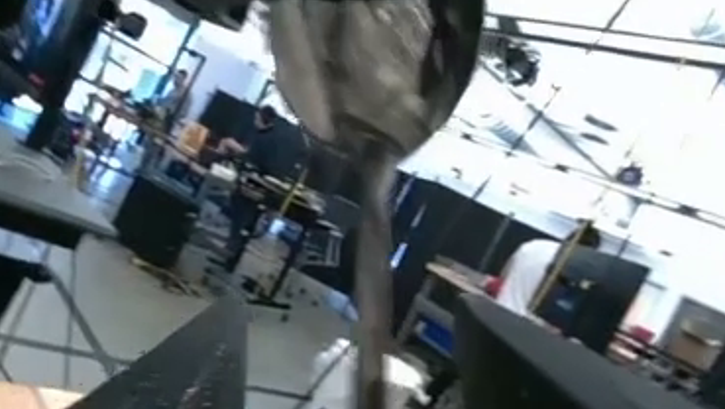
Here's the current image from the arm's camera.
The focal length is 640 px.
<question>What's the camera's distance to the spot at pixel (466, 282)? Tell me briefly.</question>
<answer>Its depth is about 16.7 feet.</answer>
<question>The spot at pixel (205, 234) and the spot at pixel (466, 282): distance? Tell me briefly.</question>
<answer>Close to 7.2 feet.</answer>
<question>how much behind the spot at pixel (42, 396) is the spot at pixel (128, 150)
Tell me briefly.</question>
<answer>14.8 feet more distance.</answer>
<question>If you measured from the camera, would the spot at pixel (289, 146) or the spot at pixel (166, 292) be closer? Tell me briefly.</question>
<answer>Should be the spot at pixel (166, 292).</answer>
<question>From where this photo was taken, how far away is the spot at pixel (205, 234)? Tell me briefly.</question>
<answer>That's 17.6 feet.</answer>
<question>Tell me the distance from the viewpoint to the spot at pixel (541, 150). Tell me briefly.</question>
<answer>The depth is 17.1 feet.</answer>
